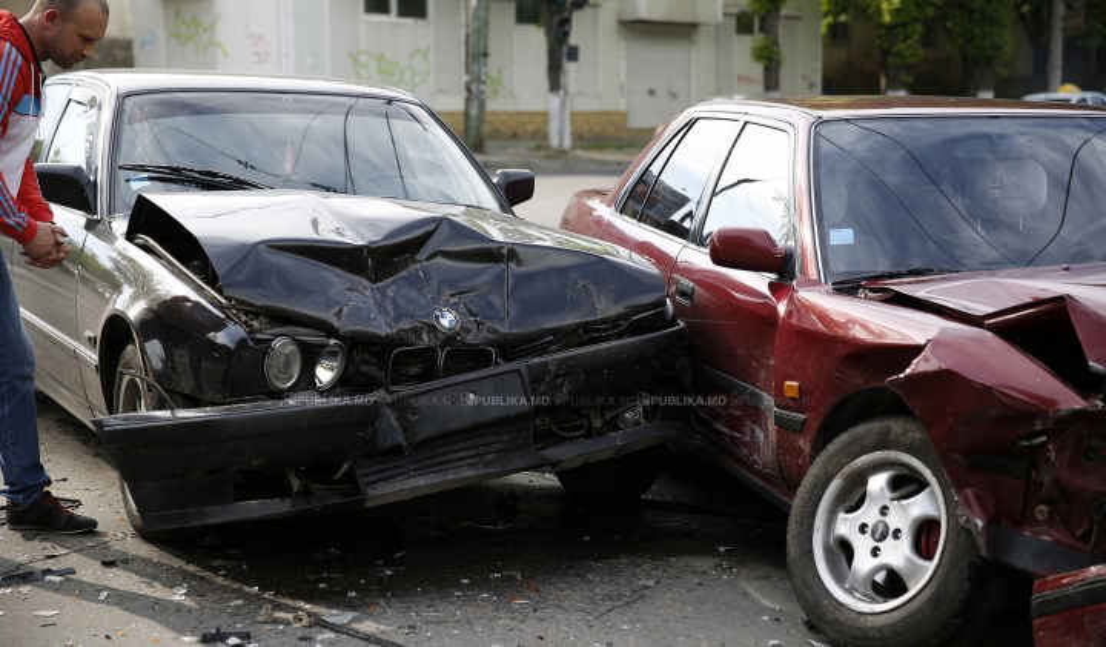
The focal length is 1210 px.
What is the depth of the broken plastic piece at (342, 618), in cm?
364.8
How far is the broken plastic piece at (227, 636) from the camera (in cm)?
348.6
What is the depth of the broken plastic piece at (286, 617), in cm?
362.8
